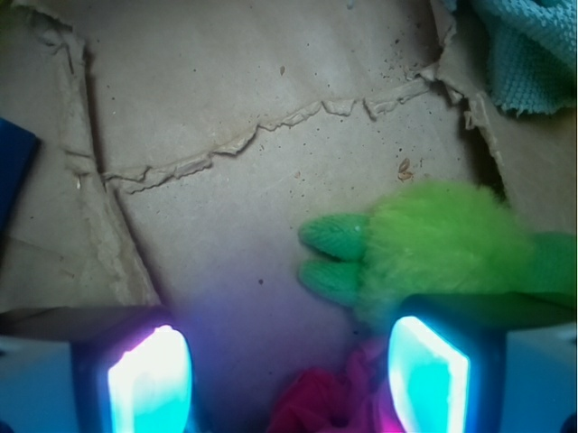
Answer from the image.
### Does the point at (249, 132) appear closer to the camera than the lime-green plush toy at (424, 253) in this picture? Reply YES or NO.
NO

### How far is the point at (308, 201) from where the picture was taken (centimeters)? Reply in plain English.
The distance between the lens and the point at (308, 201) is 9.0 centimeters.

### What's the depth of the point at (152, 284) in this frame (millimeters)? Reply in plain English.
The point at (152, 284) has a depth from the camera of 84 millimeters.

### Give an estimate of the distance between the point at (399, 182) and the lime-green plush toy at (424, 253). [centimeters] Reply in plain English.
The lime-green plush toy at (424, 253) lies at a distance from the point at (399, 182) of about 3.3 centimeters.

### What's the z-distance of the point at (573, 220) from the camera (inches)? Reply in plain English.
Measured from the camera, the point at (573, 220) is 3.7 inches away.

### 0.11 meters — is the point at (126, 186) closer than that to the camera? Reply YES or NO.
YES

